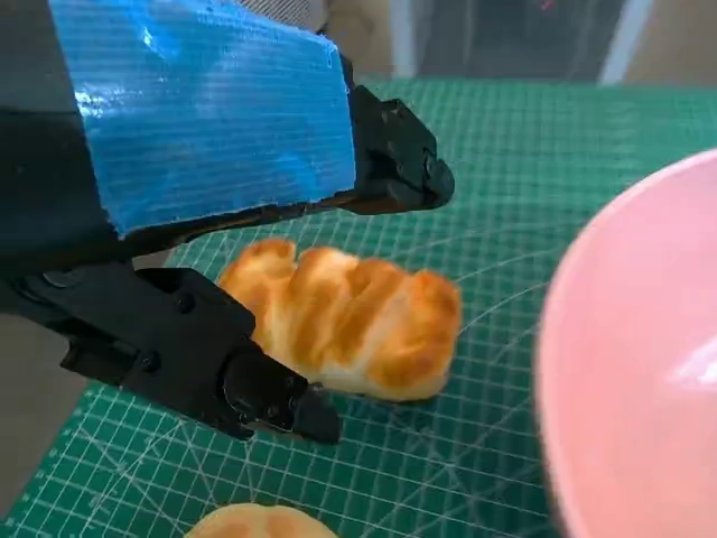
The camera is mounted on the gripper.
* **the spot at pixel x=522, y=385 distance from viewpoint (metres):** 0.20
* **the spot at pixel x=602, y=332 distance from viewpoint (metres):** 0.13
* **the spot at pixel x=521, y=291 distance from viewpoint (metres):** 0.22
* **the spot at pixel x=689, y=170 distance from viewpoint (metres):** 0.13
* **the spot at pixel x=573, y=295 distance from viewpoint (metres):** 0.12
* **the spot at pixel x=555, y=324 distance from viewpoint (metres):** 0.11
